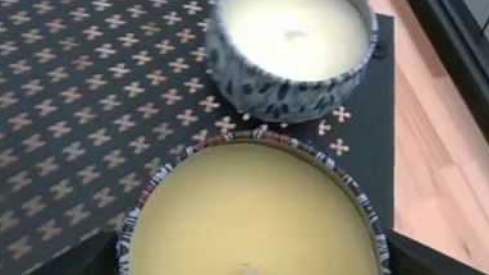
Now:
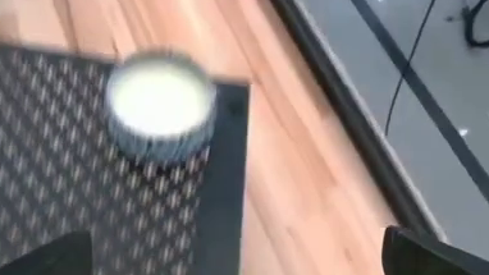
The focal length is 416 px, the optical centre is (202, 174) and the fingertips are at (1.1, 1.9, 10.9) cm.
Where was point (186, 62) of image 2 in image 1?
out of view
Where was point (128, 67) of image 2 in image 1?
out of view
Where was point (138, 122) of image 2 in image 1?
[263, 58]
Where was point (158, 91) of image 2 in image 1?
[289, 15]
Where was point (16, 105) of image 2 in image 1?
[78, 33]
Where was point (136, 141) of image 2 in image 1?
[262, 85]
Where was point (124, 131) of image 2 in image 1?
[246, 69]
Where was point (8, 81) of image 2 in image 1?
out of view
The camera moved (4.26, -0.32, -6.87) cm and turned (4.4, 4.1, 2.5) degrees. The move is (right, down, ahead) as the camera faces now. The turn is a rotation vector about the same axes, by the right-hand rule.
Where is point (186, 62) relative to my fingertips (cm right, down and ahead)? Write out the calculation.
Match in image 1: out of view, so can't triangulate
Depth by eye: about 23.6 cm
Right of the camera = (x - centre x) * depth / focal length = (186 - 202) * 23.6 / 416 = -0.9 cm
Down from the camera = (y - centre y) * depth / focal length = (62 - 174) * 23.6 / 416 = -6.4 cm
From the fingertips = (right, down, depth) - fingertips = (-0.9, -6.4, 23.6) - (1.1, 1.9, 10.9) = (-2.0, -8.3, 12.7) cm
Between the fingers? no
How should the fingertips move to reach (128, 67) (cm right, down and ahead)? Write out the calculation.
Match in image 1: out of view, so can't triangulate
Depth by eye: about 22.9 cm
Right of the camera = (x - centre x) * depth / focal length = (128 - 202) * 22.9 / 416 = -4.1 cm
Down from the camera = (y - centre y) * depth / focal length = (67 - 174) * 22.9 / 416 = -5.9 cm
From the fingertips = (right, down, depth) - fingertips = (-4.1, -5.9, 22.9) - (1.1, 1.9, 10.9) = (-5.2, -7.8, 12.0) cm
Between the fingers? no
